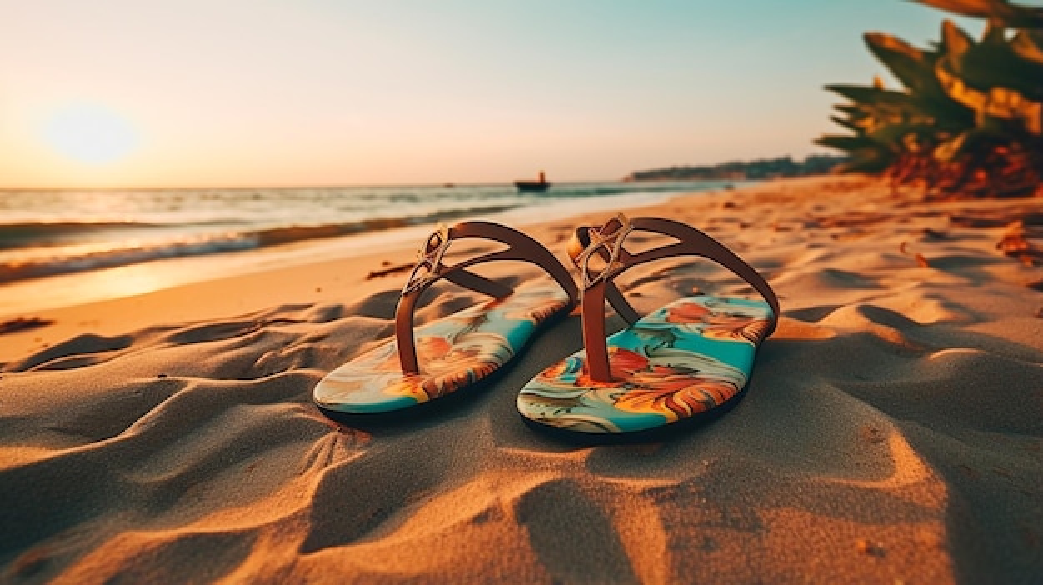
> how long the pair of flip flops in real life
0.324 m.
